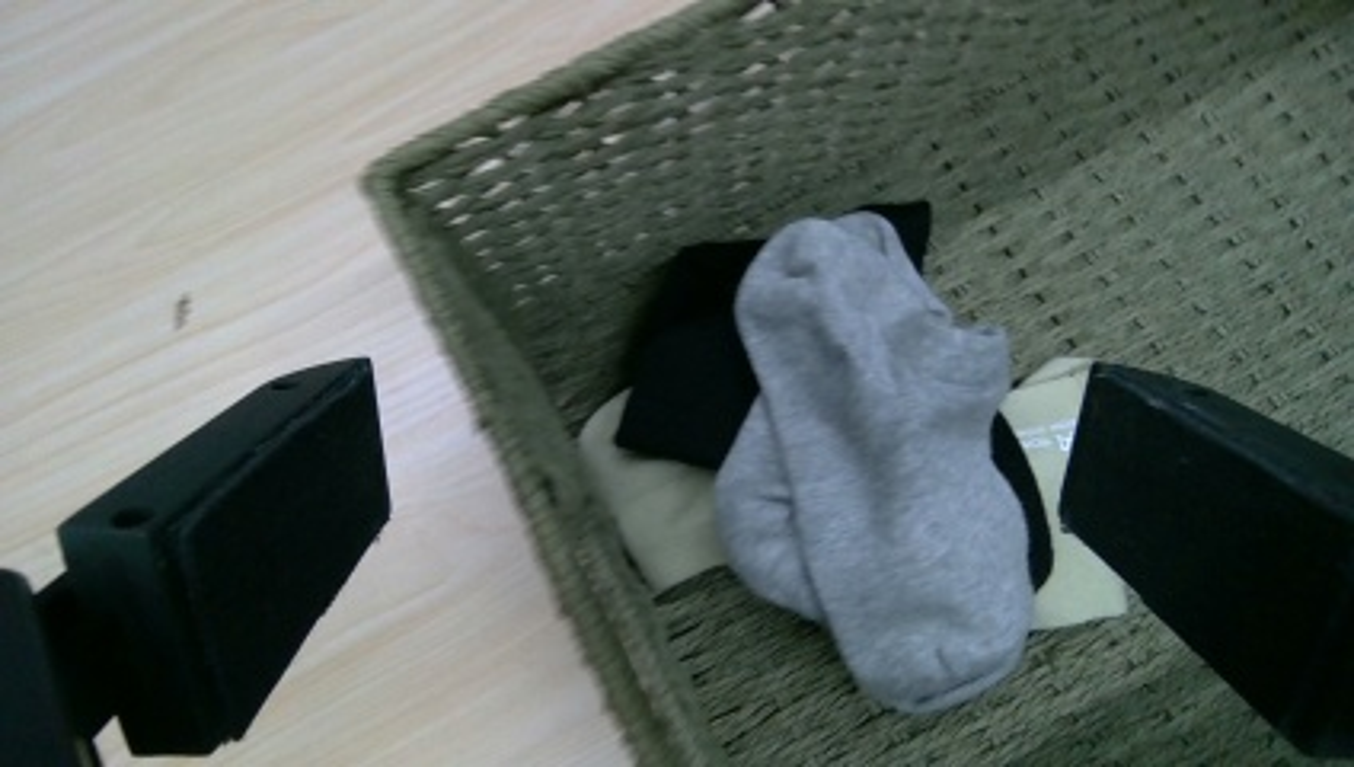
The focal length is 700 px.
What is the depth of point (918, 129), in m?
0.28
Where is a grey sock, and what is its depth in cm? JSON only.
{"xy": [882, 378], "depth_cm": 21.1}
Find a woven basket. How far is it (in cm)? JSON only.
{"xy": [1116, 135], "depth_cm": 27.5}
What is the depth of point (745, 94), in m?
0.20
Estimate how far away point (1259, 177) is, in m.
0.27
